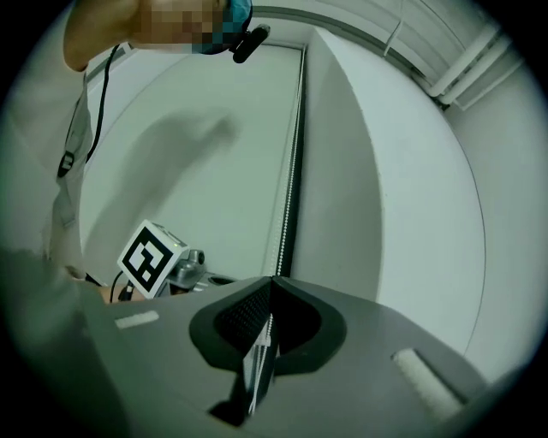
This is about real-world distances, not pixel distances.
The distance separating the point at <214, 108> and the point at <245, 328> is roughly 54 centimeters.
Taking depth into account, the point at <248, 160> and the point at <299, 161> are 13 centimeters apart.
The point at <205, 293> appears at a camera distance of 7 centimeters.
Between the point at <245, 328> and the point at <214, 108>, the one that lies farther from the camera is the point at <214, 108>.
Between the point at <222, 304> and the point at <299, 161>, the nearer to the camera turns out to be the point at <222, 304>.
